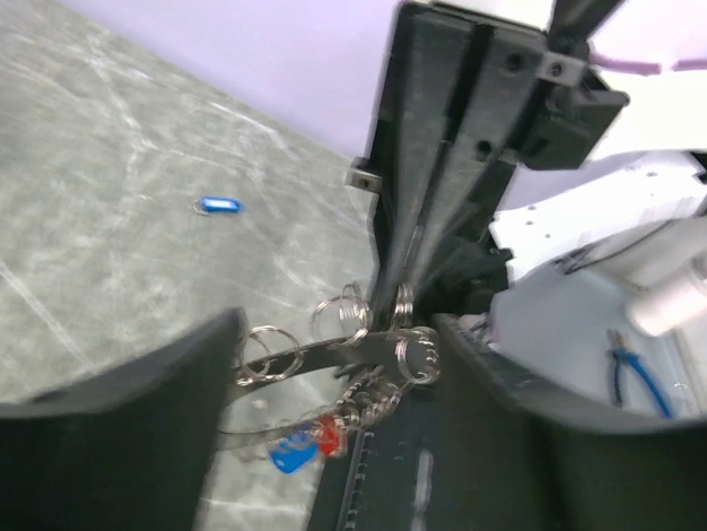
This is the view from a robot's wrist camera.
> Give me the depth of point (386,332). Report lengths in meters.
The range from the camera to point (386,332) is 0.168 meters.
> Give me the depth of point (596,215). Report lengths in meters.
The range from the camera to point (596,215) is 0.426 meters.
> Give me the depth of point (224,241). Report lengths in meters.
The range from the camera to point (224,241) is 0.501 meters.
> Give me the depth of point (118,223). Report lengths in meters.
The range from the camera to point (118,223) is 0.457 meters.
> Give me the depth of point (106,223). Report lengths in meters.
The range from the camera to point (106,223) is 0.451 meters.
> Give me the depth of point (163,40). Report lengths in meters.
The range from the camera to point (163,40) is 0.684 meters.
